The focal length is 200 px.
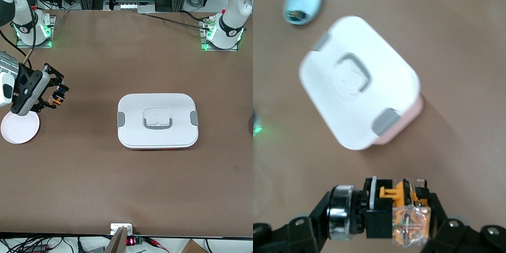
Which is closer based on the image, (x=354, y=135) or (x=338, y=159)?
(x=354, y=135)

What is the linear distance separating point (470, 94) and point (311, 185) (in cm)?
57.4

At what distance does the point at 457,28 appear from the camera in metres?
0.568

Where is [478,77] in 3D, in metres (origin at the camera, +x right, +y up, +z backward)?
(0.261, 0.131, -0.518)

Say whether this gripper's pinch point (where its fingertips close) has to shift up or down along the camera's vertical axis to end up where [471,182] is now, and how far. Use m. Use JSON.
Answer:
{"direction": "down", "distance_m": 0.076}

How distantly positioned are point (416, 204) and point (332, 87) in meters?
0.433

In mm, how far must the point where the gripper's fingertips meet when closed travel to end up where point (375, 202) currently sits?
42

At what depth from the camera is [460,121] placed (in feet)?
1.700

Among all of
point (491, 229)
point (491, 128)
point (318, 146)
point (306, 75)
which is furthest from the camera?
point (318, 146)

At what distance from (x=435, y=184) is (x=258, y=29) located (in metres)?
1.070

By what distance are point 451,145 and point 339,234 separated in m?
0.445

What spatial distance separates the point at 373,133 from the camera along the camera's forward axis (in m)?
0.435

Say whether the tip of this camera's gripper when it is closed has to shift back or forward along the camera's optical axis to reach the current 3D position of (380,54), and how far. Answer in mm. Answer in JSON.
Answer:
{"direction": "forward", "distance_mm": 299}

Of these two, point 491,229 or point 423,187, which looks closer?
point 491,229

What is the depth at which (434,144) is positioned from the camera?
0.539 metres

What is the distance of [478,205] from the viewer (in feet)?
1.523

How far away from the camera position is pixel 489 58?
51.4 cm

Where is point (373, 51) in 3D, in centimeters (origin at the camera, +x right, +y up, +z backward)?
(-1.3, 17.3, -47.3)

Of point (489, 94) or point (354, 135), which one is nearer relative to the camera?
point (354, 135)

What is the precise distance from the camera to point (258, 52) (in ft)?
3.222

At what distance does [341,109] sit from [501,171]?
403 millimetres

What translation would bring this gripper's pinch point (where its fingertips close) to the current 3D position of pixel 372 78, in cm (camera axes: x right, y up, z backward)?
(-1.8, 16.7, -29.7)

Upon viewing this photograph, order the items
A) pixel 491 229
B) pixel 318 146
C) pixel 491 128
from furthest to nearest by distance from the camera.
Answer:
pixel 318 146
pixel 491 128
pixel 491 229

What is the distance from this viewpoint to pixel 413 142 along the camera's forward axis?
56.7 centimetres

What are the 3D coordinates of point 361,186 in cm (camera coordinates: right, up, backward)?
(-5.2, -18.0, -61.4)

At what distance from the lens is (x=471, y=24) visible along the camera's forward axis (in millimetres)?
550

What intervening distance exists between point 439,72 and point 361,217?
52.3 centimetres
